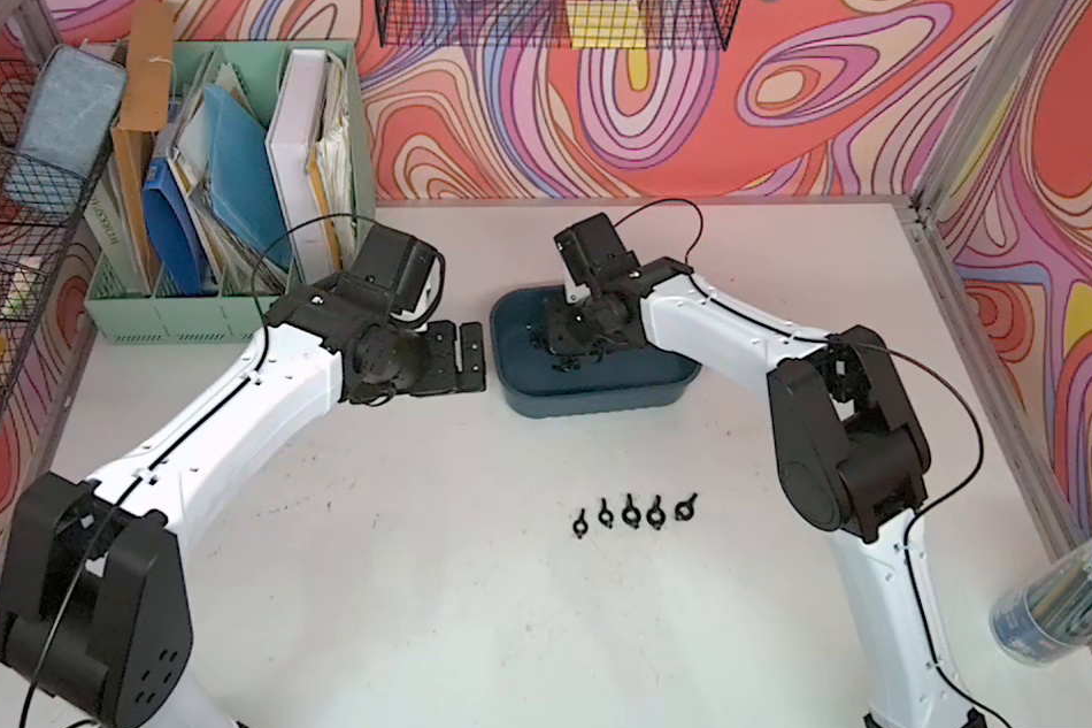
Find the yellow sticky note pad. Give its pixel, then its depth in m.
(597, 33), 0.845 m
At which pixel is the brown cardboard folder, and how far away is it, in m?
(147, 78), 0.899 m
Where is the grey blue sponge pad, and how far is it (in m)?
(82, 93), 0.822 m
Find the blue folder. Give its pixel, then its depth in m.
(245, 198), 0.970 m
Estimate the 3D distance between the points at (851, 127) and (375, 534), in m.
0.841
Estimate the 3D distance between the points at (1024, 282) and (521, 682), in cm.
78.4
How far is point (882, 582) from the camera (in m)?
0.617
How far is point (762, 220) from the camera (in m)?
1.254
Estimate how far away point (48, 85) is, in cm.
81.3
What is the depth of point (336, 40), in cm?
105.6
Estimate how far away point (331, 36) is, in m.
1.058
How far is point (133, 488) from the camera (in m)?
0.470
